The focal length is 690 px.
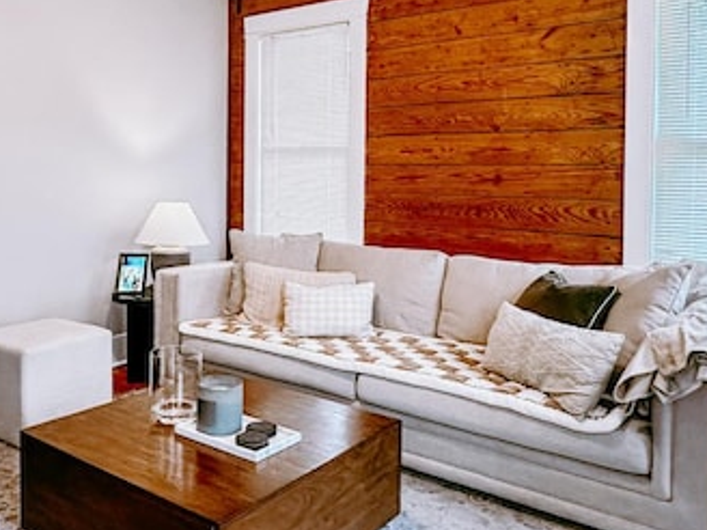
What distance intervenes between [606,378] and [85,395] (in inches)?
90.7

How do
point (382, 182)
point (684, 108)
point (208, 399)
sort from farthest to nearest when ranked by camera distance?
1. point (382, 182)
2. point (684, 108)
3. point (208, 399)

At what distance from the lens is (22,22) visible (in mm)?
3656

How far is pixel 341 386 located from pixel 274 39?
2.81 meters

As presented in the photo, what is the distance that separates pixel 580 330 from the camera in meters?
2.74

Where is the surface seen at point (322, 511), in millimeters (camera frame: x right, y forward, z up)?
(-105, 2156, -731)

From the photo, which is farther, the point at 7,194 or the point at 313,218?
the point at 313,218

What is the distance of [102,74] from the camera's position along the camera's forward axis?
164 inches

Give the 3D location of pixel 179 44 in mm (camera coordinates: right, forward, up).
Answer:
(-1228, 4644, 1559)

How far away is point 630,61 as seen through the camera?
353cm

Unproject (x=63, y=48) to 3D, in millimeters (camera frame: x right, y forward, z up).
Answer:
(-1751, 3903, 1305)

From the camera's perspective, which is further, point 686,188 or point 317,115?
point 317,115

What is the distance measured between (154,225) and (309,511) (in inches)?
98.1

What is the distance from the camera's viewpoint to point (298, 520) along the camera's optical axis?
80.9 inches

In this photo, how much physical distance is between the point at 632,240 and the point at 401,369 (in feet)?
4.77

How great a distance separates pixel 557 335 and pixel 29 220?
2.92m

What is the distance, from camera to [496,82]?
3.94m

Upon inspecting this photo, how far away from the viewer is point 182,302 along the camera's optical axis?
3.78 m

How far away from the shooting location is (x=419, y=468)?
9.69 ft

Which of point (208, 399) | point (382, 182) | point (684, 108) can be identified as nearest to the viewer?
point (208, 399)

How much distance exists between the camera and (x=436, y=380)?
2867 mm

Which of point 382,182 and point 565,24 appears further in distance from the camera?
point 382,182

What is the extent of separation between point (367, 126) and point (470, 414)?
228 centimetres
